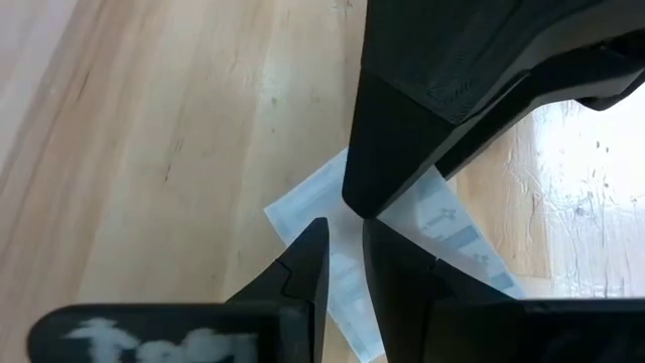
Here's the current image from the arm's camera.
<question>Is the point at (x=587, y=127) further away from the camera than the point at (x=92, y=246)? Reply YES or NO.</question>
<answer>YES.</answer>
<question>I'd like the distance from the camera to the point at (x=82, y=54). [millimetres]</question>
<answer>126</answer>
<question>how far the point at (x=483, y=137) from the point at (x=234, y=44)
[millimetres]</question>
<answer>106</answer>
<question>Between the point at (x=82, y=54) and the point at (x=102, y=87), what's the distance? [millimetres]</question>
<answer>16</answer>
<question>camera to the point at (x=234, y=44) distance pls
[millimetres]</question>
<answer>140</answer>
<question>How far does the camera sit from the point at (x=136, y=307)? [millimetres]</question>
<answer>35</answer>
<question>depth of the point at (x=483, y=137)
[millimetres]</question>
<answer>102</answer>
